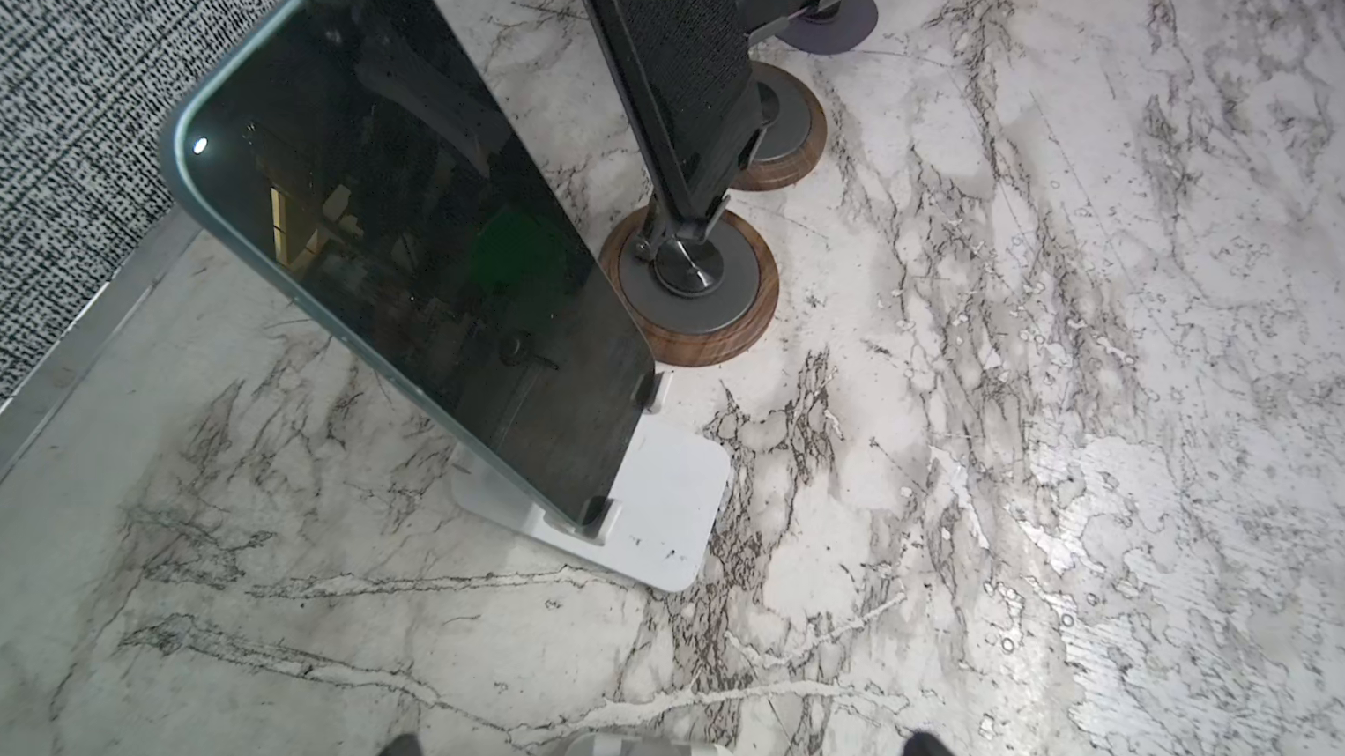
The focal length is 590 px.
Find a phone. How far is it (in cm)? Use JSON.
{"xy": [347, 158], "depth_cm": 12.3}
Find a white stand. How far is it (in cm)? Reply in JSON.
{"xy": [676, 470], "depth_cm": 26.1}
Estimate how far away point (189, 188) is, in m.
0.10
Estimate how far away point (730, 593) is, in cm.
25.0
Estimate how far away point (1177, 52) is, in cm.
40.7
